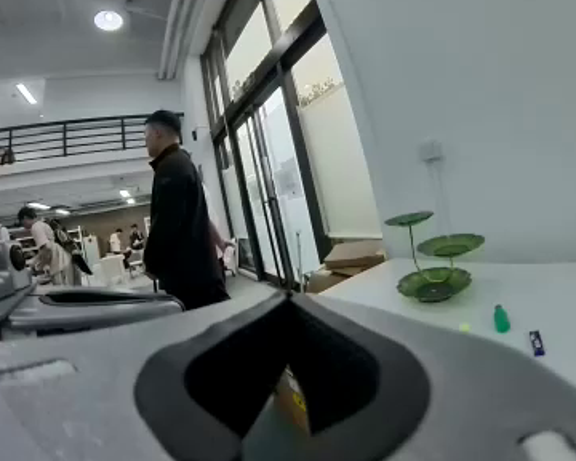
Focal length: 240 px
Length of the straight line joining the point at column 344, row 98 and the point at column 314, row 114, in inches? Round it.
16 inches

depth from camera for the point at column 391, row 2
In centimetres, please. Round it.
82 centimetres

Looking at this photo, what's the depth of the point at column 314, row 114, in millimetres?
2002 millimetres

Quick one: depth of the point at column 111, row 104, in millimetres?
3465 millimetres

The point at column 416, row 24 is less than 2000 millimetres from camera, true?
Yep

